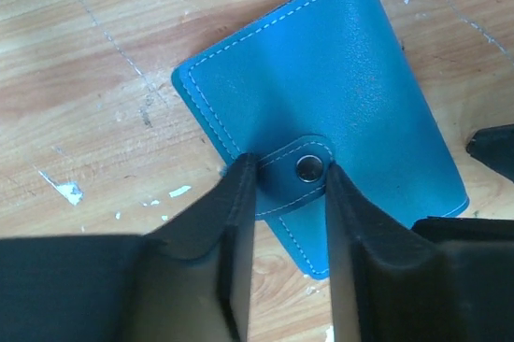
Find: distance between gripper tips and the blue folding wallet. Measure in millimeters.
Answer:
31
